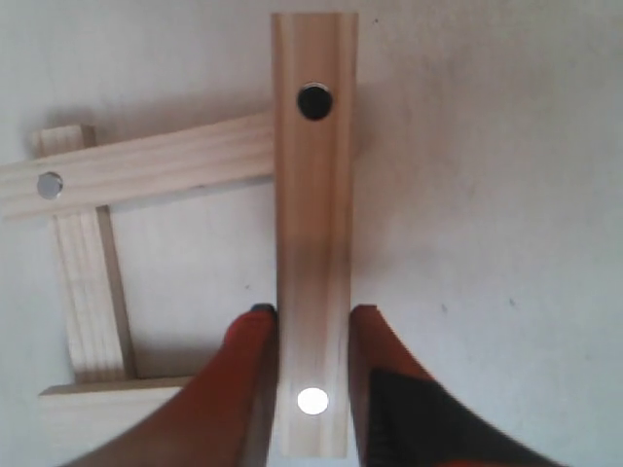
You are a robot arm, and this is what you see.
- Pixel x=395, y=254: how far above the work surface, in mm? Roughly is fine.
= 0
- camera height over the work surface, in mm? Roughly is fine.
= 140
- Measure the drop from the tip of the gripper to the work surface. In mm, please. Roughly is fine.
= 27
